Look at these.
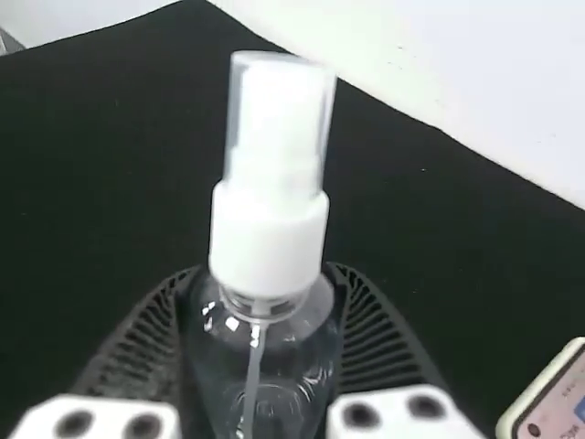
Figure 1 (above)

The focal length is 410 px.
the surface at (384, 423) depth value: 7.4 cm.
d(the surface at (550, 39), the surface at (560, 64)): 1.8 cm.
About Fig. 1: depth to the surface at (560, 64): 28.0 cm.
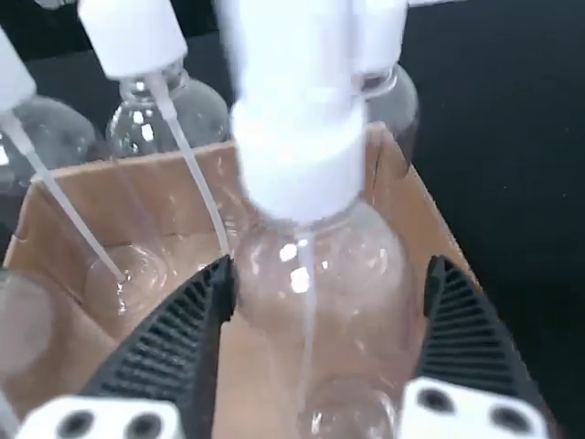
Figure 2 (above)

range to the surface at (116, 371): 8.7 cm.
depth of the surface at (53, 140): 12.8 cm.
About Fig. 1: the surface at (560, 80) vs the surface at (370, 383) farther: The surface at (560, 80).
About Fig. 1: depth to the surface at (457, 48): 32.0 cm.
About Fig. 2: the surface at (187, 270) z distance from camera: 20.0 cm.
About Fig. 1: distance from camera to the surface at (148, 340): 9.7 cm.
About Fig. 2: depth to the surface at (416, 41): 30.2 cm.
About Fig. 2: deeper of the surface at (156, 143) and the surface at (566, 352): The surface at (566, 352).
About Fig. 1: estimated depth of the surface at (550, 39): 27.7 cm.
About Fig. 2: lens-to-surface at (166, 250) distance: 20.2 cm.
